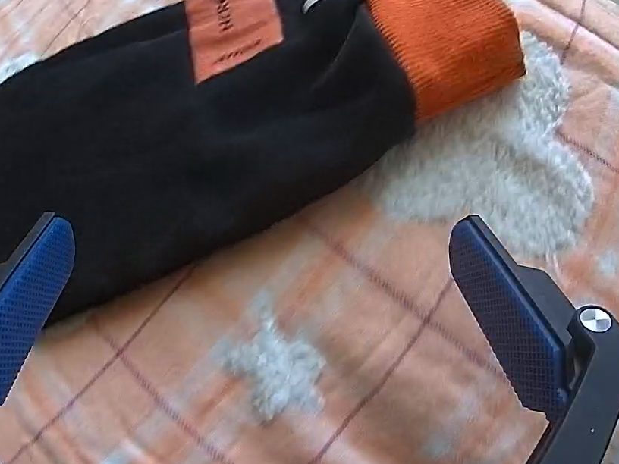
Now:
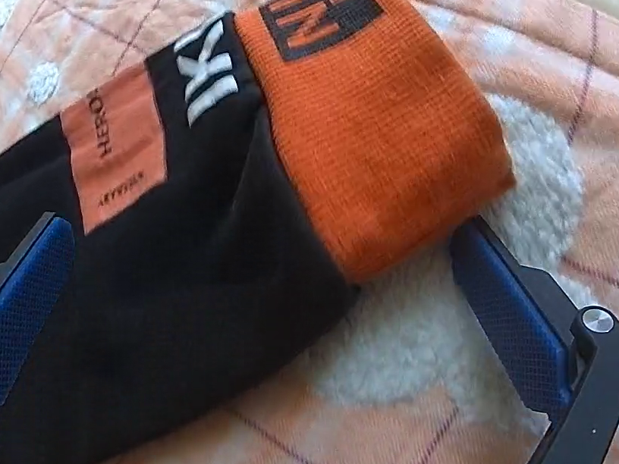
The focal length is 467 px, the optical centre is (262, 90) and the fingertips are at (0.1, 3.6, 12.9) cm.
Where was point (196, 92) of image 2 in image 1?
out of view
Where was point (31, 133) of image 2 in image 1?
[149, 13]
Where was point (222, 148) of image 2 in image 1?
[331, 24]
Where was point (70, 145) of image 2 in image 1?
[190, 23]
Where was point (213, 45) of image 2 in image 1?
out of view
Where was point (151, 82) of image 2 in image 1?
out of view
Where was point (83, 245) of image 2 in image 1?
[193, 90]
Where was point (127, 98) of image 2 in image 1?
out of view
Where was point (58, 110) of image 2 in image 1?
[179, 0]
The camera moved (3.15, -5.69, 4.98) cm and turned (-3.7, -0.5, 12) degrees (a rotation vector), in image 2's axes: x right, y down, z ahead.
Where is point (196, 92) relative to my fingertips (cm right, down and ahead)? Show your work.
Match in image 1: out of view, so can't triangulate
Depth by eye ≈ 13.6 cm
Right of the camera = (x - centre x) * depth / focal length = (196 - 262) * 13.6 / 467 = -1.9 cm
Down from the camera = (y - centre y) * depth / focal length = (92 - 90) * 13.6 / 467 = 0.1 cm
From the fingertips = (right, down, depth) - fingertips = (-1.9, 0.1, 13.6) - (0.1, 3.6, 12.9) = (-2.0, -3.5, 0.7) cm
If I closed now, would that point be between the fingertips? no
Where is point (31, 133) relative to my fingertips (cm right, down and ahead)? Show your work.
Match in image 1: (149, 13)
Lens distortion: significant, but it mostly cancels in the depth
Without the rotation = (149, 13) rotated by (3.7, 0.5, -12) degrees = (135, 7)
Shift in y = 7 - 133 = -126 px
Pixels from centre = 7 - 90 = -83 px
Depth = (focal length * move down - pixels from centre * move ahead) / shift = (467 * (-5.69) - (-83) * 4.98) / (-126) = (-2657.23 - (-413.34)) / (-126) = -2243.89 / (-126) = 17.8 cm
Right of the camera ≈ -9.6 cm
Down from the camera ≈ 1.8 cm
From the fingertips = (right, down, depth) - fingertips = (-9.6, 1.8, 17.8) - (0.1, 3.6, 12.9) = (-9.7, -1.8, 4.9) cm
If I closed now, would that point be between the fingertips? no
